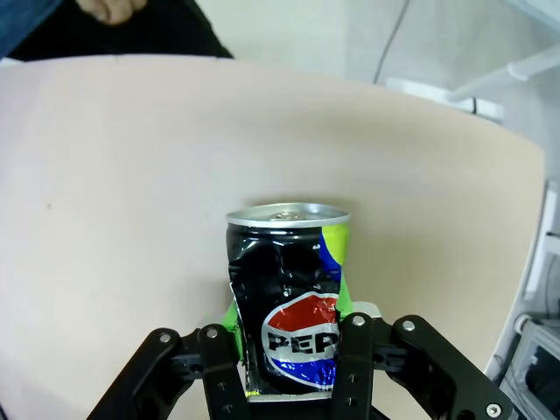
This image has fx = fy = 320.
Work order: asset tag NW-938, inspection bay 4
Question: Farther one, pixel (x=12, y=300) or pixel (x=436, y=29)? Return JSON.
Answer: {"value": "pixel (x=436, y=29)"}

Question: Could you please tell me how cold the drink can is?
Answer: The photo can't show its temperature.

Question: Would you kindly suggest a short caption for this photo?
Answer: Gripper holding a dented Pepsi can

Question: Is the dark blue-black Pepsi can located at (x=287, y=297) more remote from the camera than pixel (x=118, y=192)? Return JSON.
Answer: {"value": false}

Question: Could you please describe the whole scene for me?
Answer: A black robotic gripper with green on its inner fingers holds a dented, mostly black Pepsi can at a pale table with a curved edge. Part of a person, including a hand, is visible at the top left beyond the table. A cable and some white equipment can be seen on the floor and to the right.

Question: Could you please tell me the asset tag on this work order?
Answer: NW-938

